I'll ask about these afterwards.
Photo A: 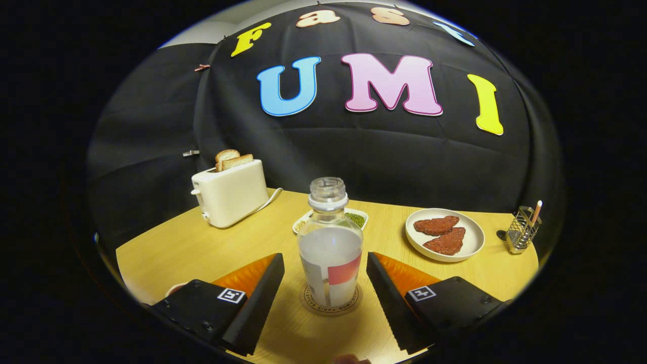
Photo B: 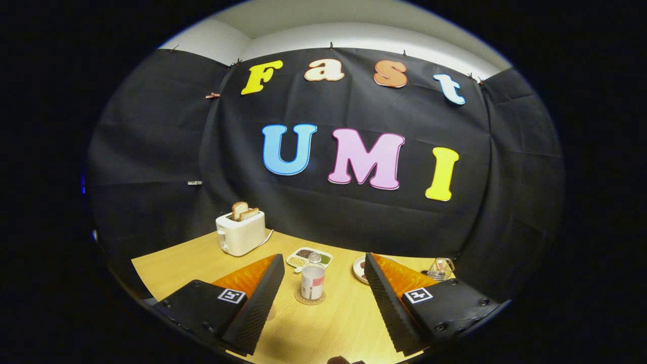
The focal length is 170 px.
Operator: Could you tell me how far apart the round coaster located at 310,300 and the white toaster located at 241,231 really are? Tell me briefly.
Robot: Around 37.2 centimeters.
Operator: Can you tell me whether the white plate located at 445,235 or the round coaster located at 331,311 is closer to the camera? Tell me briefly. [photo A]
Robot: Closer: the round coaster
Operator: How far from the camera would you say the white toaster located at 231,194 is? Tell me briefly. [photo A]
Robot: 38.4 centimeters from the camera.
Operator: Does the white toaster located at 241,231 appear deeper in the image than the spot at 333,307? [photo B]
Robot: Yes
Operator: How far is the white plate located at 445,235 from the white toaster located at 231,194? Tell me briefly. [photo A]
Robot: I get 52.0 centimeters.
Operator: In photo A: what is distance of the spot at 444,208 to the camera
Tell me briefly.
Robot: The depth is 50.8 centimeters.
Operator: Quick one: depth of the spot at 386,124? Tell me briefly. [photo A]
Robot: It's roughly 48.9 centimeters from the lens.
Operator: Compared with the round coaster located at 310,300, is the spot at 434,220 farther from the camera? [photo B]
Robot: Yes
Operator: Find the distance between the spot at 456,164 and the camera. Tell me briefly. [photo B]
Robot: It's 65.2 centimeters away.
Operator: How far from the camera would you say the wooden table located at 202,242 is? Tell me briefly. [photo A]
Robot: 30.0 centimeters.
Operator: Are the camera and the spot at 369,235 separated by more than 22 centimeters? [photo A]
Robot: Yes
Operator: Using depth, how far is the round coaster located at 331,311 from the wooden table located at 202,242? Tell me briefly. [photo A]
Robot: It's about 34.9 centimeters.
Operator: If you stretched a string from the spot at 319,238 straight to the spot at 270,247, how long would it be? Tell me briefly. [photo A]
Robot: ~23.2 centimeters
